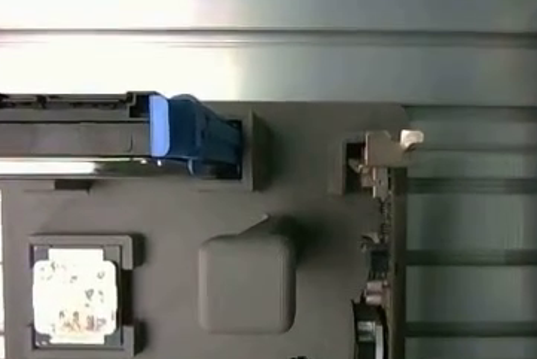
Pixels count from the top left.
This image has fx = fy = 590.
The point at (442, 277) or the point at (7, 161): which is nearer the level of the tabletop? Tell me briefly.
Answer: The point at (442, 277) is lower.
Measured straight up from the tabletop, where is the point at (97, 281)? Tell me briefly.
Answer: It's 2 centimeters up.
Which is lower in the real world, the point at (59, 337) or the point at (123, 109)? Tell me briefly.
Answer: The point at (59, 337) is lower.
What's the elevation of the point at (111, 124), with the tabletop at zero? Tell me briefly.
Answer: Its height is 15 centimeters.
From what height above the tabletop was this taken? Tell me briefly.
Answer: It's 32 centimeters up.
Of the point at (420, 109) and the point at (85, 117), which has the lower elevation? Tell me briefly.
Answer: It's the point at (420, 109).
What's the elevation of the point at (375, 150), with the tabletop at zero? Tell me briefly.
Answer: Its height is 12 centimeters.
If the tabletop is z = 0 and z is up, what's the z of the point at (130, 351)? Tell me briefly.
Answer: Its height is 2 centimeters.
